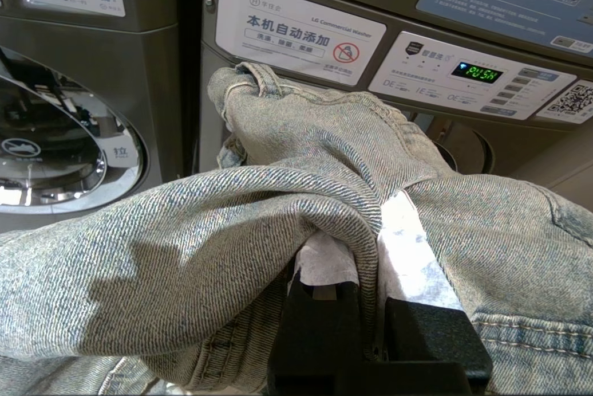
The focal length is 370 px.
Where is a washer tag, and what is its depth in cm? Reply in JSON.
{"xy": [279, 30], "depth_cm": 44.5}
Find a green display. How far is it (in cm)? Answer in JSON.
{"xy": [470, 71], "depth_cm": 50.7}
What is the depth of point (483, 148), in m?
0.71
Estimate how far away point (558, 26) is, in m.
0.45
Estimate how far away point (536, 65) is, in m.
0.51
